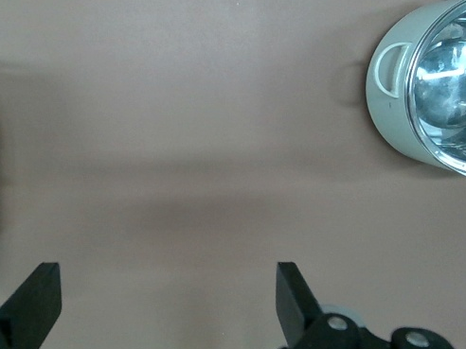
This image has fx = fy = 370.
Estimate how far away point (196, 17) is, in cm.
58.2
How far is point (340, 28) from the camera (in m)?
0.577
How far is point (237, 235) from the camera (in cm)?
62.9
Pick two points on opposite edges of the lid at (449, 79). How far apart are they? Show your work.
Actual size ≈ 19.7 cm
Opposite edges: (449, 9), (449, 166)
Apparent size = 166 - 9 = 157 px
